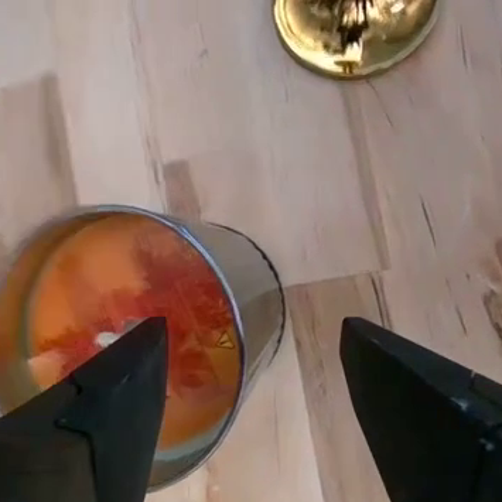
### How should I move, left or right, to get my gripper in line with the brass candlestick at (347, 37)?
right

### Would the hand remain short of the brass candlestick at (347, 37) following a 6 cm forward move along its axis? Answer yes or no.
yes

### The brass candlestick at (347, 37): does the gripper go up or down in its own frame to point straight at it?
up

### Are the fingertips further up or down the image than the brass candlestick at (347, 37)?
down

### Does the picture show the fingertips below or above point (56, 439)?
above

